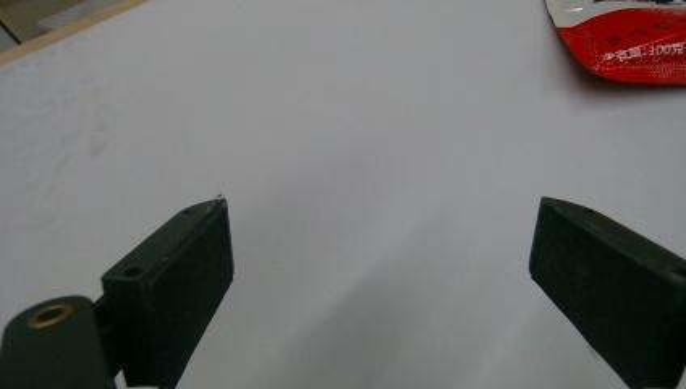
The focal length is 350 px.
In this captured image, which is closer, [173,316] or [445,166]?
[173,316]

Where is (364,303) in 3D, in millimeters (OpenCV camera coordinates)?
(9, 46, 147)

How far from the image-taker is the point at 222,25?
0.305m

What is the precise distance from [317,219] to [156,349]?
11.4cm

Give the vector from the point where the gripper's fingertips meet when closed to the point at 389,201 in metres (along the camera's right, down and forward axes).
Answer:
(0.013, -0.004, 0.062)

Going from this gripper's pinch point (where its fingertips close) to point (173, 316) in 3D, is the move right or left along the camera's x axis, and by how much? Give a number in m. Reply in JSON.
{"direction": "left", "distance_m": 0.043}

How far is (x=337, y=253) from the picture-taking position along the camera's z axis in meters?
0.162

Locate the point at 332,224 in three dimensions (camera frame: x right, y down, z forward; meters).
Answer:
(-0.005, 0.015, 0.172)

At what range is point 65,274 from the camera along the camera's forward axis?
0.174 meters

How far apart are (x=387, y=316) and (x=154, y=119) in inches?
7.97

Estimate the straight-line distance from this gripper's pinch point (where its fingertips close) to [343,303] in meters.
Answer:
0.053

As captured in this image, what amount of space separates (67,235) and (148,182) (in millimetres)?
49

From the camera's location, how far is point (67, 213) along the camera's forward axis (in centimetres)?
19.8

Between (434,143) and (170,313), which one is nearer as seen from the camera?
(170,313)

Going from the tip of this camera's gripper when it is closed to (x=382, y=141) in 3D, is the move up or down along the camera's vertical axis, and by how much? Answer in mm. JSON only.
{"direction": "up", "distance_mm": 37}

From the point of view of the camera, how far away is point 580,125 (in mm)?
188

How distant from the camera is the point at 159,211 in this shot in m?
0.191

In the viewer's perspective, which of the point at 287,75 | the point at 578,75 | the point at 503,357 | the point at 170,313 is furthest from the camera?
the point at 287,75

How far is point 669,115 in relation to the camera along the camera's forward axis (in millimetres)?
184

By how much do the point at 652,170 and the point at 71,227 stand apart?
0.981ft

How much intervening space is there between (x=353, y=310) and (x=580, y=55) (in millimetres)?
192

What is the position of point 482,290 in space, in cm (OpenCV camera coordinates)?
(5.7, 4.0, 14.4)

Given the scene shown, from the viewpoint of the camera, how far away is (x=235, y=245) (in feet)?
0.564

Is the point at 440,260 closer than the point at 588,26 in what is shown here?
Yes

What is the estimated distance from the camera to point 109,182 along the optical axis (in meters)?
0.209

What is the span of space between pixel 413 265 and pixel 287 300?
5.7 centimetres

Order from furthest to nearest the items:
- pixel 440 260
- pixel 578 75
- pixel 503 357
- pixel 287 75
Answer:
pixel 287 75 → pixel 578 75 → pixel 440 260 → pixel 503 357
